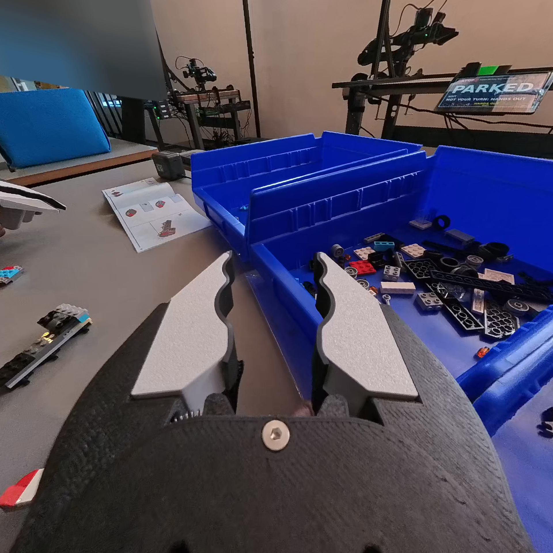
Prompt: Depth to the spot at (282, 51), please. Use inches.
Response: 99.0

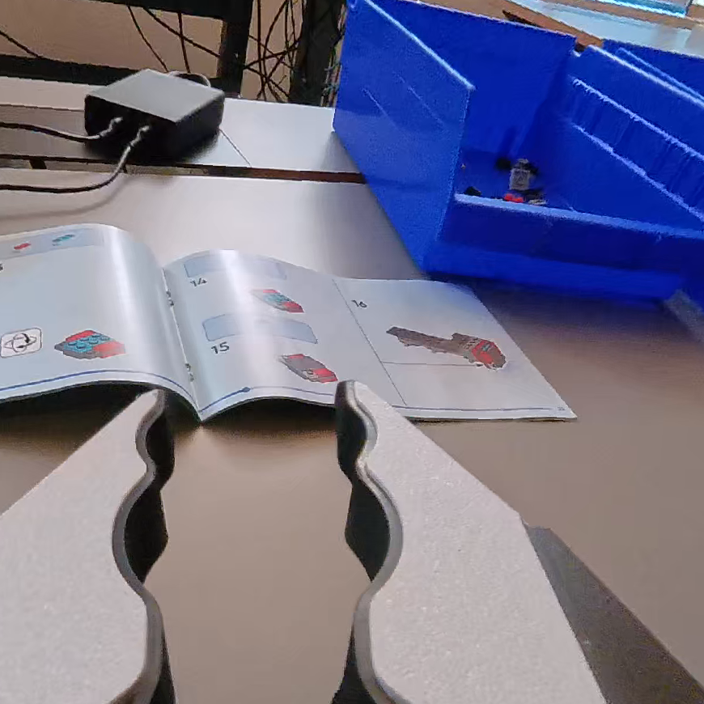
Prompt: Depth to the spot at (476, 445), please. Use inches.
Response: 11.9

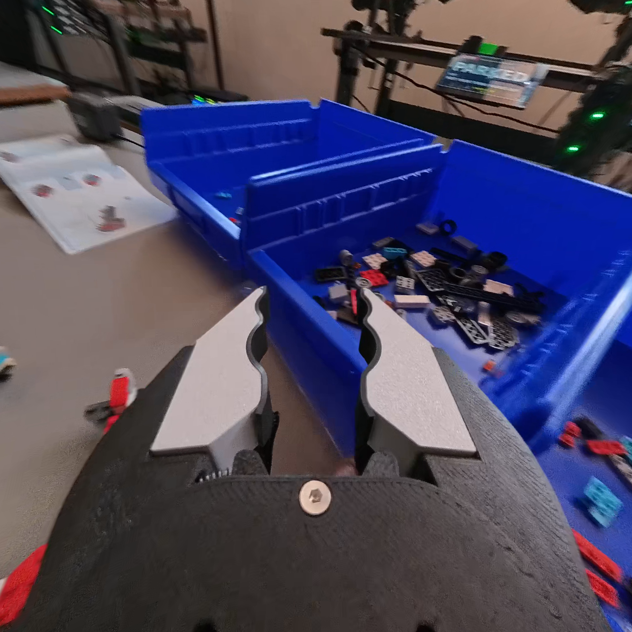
Prompt: Depth to the spot at (137, 421), please. Use inches.
Response: 2.6

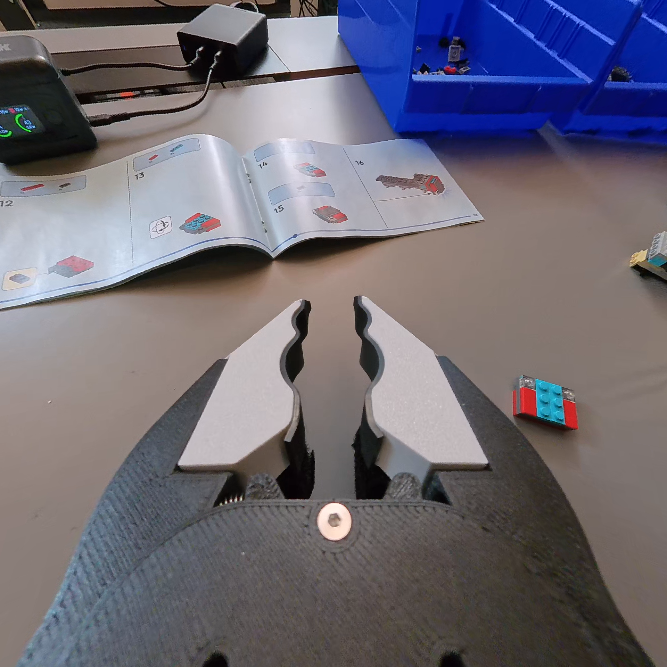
Prompt: Depth to the spot at (369, 314), please. Use inches.
Response: 4.7

